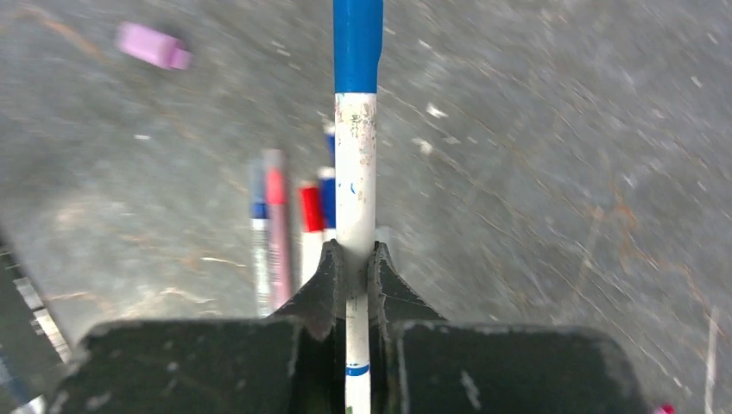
Question: Next, the distance between pixel <459, 138> and pixel <289, 266>. Answer in inches.
Answer: 5.9 inches

Question: Give the depth of pixel <514, 25> relative to the camera. Answer in inches.
Answer: 9.5 inches

Question: How far does pixel <298, 191> sit from pixel <423, 215> in inches?
Answer: 3.6 inches

Question: For this image, determine the depth of pixel <423, 215>. Answer in inches.
Answer: 10.0 inches

Question: I'd like the distance from the camera to pixel <557, 302>. Answer in inches.
Answer: 9.5 inches

Question: Say how far pixel <557, 302> is from pixel <127, 313>. Answer in inches.
Answer: 12.7 inches

Question: Let me know the depth of pixel <127, 313>. Answer in inches.
Answer: 11.8 inches

